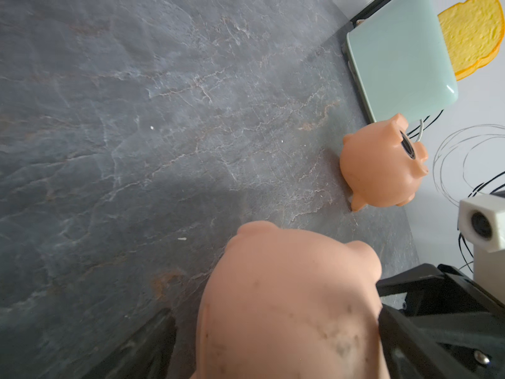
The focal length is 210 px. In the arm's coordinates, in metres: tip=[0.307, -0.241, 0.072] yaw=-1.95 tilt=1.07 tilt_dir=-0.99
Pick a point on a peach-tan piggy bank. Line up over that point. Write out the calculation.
Peach-tan piggy bank: pixel (383, 169)
Spot straight below the gripper: (275, 311)
Gap right in the image: about 0.201 m
Gap up in the image: about 0.132 m
Image right, in the arm's axes = (cos(yaw), sin(yaw)) = (cos(-1.95), sin(-1.95)) = (-0.370, -0.929)
Image up, in the arm's axes = (-sin(yaw), cos(yaw)) = (0.929, -0.370)
Move = gap right * image right + gap up * image up = 0.201 * (-0.370, -0.929) + 0.132 * (0.929, -0.370) = (0.048, -0.236) m
New position = tip + move = (0.307, -0.241) + (0.048, -0.236) = (0.355, -0.477) m
Length of the move = sqrt(0.048^2 + (-0.236)^2) = 0.241 m
Lined up to begin with (within 0.02 m)? 0.241 >= 0.02, so no
